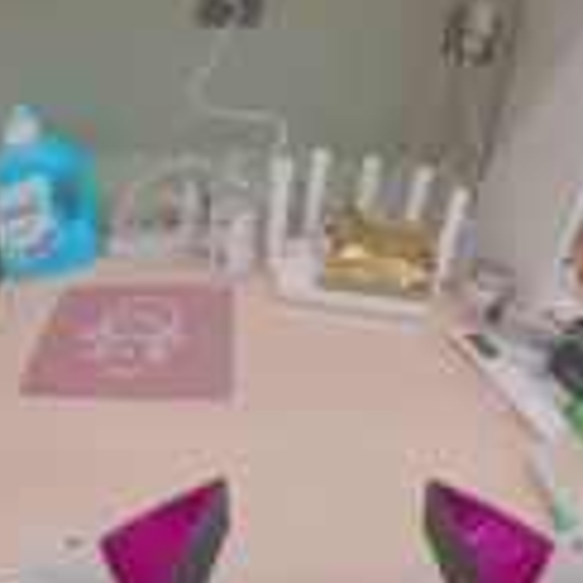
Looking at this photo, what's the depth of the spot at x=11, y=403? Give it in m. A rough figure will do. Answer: 0.39 m
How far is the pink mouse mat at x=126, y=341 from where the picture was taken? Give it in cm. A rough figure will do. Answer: 49 cm
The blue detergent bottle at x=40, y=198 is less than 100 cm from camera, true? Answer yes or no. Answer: yes
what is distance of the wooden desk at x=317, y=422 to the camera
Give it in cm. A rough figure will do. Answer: 41 cm
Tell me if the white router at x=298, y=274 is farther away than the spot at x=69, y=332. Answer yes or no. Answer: yes
